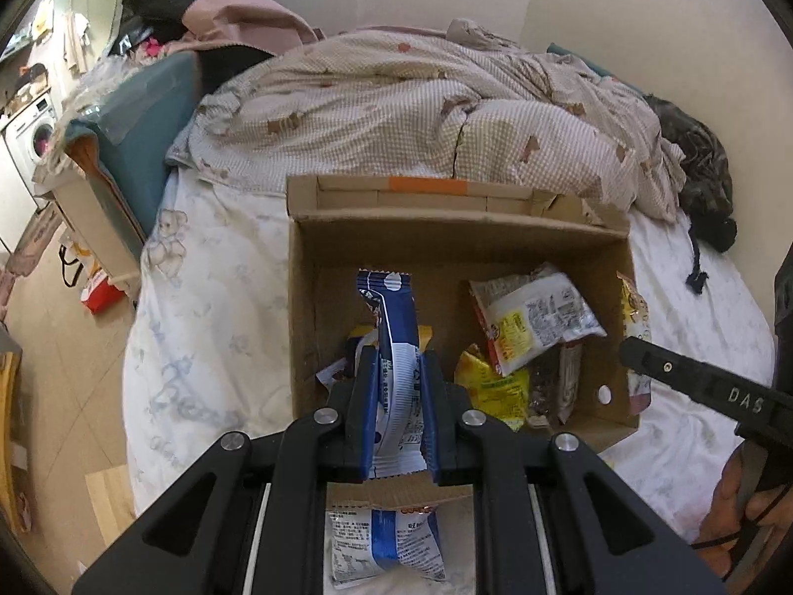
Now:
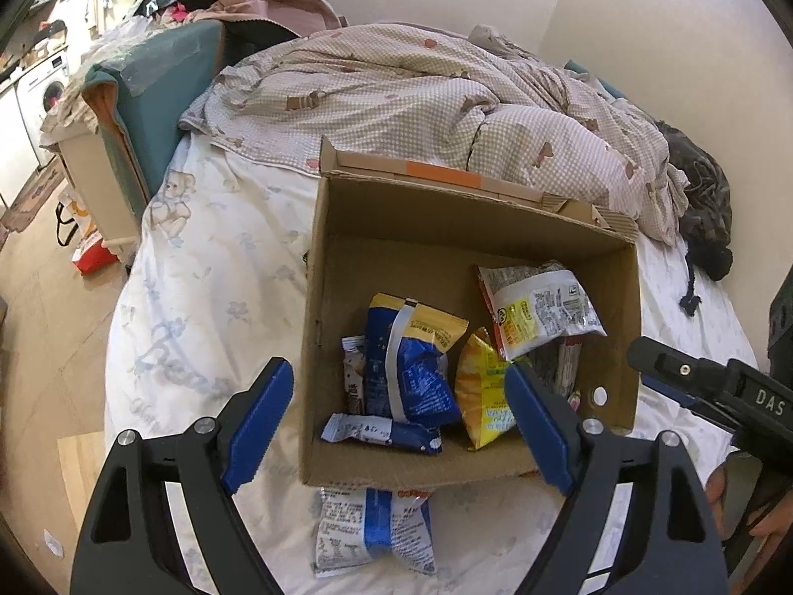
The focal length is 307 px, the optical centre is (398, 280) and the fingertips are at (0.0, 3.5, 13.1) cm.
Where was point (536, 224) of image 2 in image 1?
[522, 232]
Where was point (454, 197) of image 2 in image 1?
[429, 222]
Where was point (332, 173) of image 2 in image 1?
[301, 217]
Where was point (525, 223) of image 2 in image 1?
[510, 234]
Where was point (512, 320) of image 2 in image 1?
[506, 334]
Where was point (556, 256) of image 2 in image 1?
[548, 258]
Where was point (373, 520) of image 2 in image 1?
[379, 536]
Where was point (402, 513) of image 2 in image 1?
[407, 528]
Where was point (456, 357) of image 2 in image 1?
[450, 375]
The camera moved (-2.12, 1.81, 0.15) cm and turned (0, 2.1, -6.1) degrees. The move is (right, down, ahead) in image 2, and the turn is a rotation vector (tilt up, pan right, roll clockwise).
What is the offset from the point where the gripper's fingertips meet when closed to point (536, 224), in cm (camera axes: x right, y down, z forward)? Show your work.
Same point in image 1: (522, 232)
Lens distortion: too large to triangulate
Depth ~ 21.6 cm
Right of the camera ~ 10.7 cm
Down from the camera ~ -4.3 cm
From the fingertips = (right, down, depth) - fingertips = (10.7, -4.3, 21.6) - (0.0, 3.5, 13.1) = (10.7, -7.8, 8.5) cm
Between the fingers? no
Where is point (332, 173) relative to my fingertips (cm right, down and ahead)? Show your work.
Same point in image 1: (301, 217)
Lens distortion: small
Without the rotation = (301, 217) rotated by (0, -2.1, 6.1) degrees = (296, 206)
Shift in x = 296 - 332 = -36 px
Pixels from centre = 296 - 398 = -102 px
Depth = (focal length * move right - pixels from centre * move ahead) / shift = (307 * (-2.12) - (-102) * 0.15) / (-36) = (-650.84 - (-15.3)) / (-36) = -635.54 / (-36) = 17.7 cm
Right of the camera ~ -4.0 cm
Down from the camera ~ -6.5 cm
From the fingertips = (right, down, depth) - fingertips = (-4.0, -6.5, 17.7) - (0.0, 3.5, 13.1) = (-4.0, -10.0, 4.6) cm
Between the fingers? no
